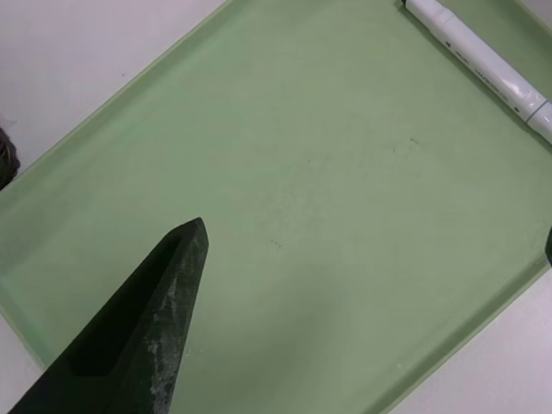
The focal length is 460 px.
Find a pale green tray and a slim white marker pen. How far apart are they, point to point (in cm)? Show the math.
Pale green tray: pixel (101, 205), depth ≈ 30.6 cm
Slim white marker pen: pixel (496, 72), depth ≈ 28.3 cm
Difference across the image ≈ 26.9 cm
Depth difference = 30.6 - 28.3 = 2.3 cm
Total distance = √(difference across the image² + depth difference²) = √(26.9² + 2.3²) = 27.0 cm
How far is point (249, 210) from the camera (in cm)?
29.8
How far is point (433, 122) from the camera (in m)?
0.297
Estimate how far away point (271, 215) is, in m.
0.296
